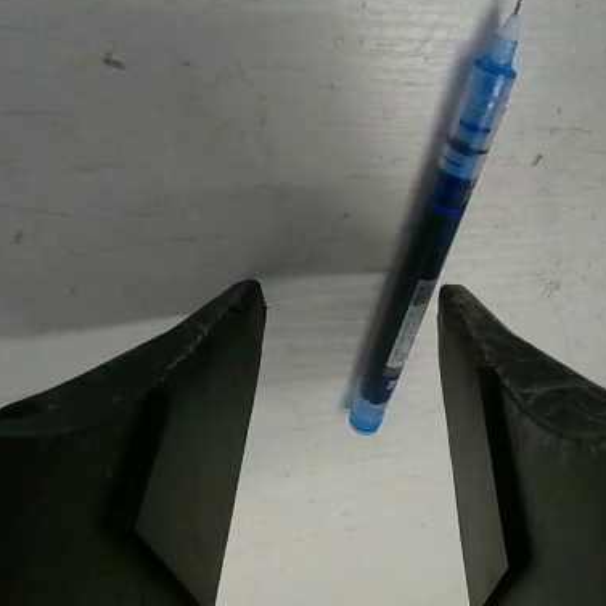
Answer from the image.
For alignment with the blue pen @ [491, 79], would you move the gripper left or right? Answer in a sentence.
To center on the blue pen @ [491, 79], the arm must translate right.
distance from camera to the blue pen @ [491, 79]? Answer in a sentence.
Relative to the camera, the blue pen @ [491, 79] sits at a depth of 12.7 cm.
